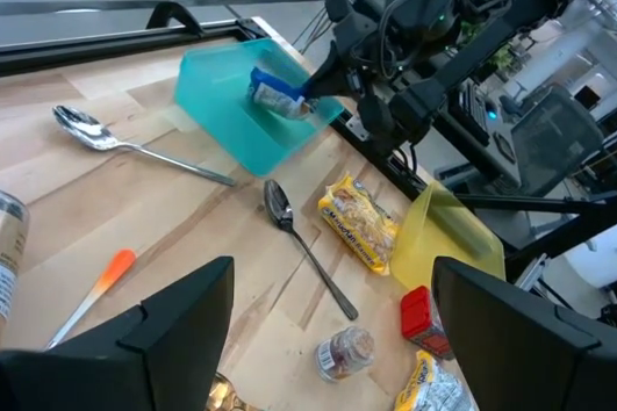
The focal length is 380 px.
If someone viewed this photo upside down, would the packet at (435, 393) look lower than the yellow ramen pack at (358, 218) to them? no
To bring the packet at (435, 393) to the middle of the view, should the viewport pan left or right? right
